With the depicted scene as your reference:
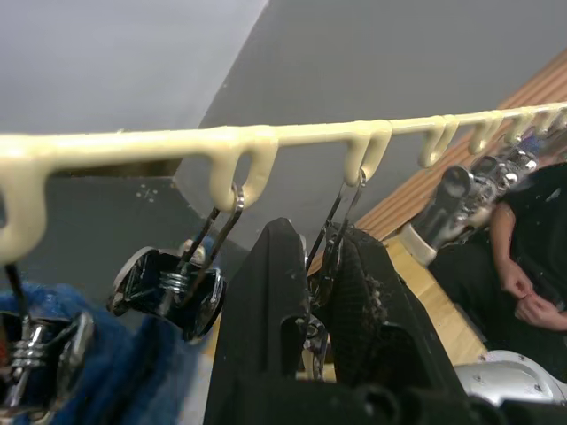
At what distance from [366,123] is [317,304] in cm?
5.1

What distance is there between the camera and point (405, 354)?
0.06 m

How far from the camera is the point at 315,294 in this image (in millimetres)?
85

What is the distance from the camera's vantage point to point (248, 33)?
93.3 cm

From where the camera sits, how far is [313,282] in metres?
0.09

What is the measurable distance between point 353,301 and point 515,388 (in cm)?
28.2

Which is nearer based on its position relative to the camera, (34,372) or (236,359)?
(236,359)

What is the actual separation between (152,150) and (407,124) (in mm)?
84

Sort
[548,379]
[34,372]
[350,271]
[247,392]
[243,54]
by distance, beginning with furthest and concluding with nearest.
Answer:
1. [243,54]
2. [548,379]
3. [34,372]
4. [350,271]
5. [247,392]

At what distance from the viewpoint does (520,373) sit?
0.924 ft

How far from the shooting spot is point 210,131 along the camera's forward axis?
0.08 metres

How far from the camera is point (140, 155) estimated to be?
0.06 meters

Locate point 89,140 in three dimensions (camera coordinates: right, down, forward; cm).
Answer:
(-3.3, -1.2, 6.0)

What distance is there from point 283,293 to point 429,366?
0.03 metres

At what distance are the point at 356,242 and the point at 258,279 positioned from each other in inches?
1.04

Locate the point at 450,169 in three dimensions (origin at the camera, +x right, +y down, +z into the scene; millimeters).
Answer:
(90, -22, 186)

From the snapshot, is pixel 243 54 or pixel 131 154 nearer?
pixel 131 154

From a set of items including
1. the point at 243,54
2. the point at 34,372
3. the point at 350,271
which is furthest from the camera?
the point at 243,54

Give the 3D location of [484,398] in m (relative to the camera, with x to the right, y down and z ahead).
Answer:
(0.032, 0.030, 0.054)

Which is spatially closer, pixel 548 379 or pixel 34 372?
pixel 34 372

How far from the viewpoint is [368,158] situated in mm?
103

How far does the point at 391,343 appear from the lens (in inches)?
2.57
